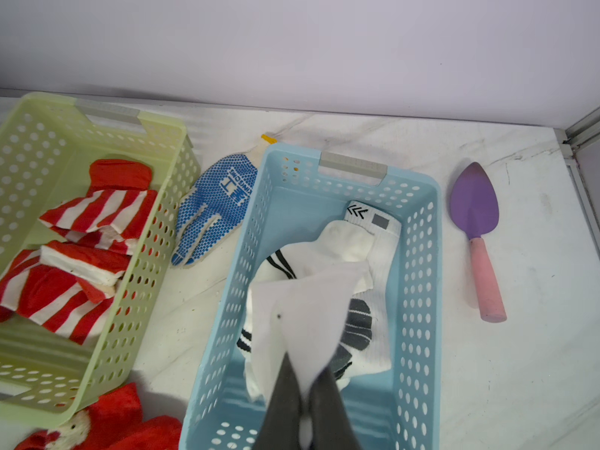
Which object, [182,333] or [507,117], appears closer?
[182,333]

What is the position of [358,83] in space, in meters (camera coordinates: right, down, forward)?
(0.092, -0.205, 0.389)

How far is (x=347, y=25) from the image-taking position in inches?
12.35

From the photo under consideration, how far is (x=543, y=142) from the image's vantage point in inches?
16.46

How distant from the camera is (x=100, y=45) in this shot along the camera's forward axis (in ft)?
1.174

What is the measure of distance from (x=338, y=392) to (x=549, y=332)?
41.1cm

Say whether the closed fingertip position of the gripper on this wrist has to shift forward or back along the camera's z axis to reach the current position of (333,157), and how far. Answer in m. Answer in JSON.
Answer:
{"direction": "forward", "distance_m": 0.197}

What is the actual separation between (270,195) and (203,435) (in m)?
0.246

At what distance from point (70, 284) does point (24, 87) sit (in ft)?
1.221

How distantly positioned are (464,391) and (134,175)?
0.500 meters

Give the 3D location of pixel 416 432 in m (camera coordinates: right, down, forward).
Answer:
(0.109, 0.180, 0.238)

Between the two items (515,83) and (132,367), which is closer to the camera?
(132,367)

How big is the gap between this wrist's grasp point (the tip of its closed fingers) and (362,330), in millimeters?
191

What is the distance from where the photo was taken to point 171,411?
0.286m

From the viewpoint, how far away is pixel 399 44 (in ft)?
1.089

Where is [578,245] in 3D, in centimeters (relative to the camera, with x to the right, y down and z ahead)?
(40.9, 2.8, 36.5)

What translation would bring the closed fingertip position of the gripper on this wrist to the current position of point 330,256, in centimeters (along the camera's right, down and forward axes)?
(3.6, -1.3, 21.4)

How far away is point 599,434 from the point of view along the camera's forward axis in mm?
293

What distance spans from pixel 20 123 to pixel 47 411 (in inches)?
11.96

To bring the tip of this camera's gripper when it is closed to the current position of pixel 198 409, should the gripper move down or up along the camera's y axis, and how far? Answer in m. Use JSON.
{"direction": "down", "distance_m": 0.103}

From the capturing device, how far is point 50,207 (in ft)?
1.149

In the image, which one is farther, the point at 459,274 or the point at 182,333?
the point at 459,274

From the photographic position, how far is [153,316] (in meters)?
0.314

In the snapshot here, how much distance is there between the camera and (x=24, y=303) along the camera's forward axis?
27.9 cm

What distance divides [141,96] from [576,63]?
664 mm

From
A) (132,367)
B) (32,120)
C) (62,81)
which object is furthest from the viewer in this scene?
(62,81)

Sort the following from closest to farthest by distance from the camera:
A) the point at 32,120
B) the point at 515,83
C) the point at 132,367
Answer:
the point at 132,367 → the point at 32,120 → the point at 515,83
